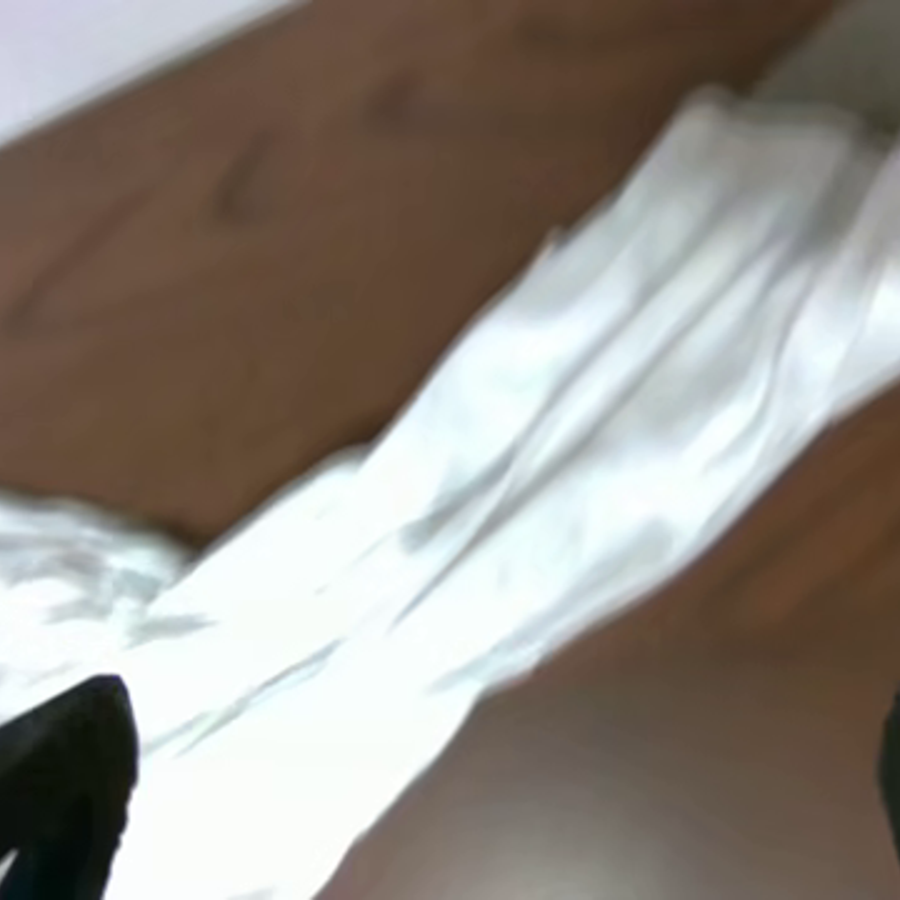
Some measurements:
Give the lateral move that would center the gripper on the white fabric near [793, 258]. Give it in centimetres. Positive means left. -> -10.7
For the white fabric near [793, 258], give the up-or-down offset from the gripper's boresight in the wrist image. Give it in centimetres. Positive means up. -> 0.9
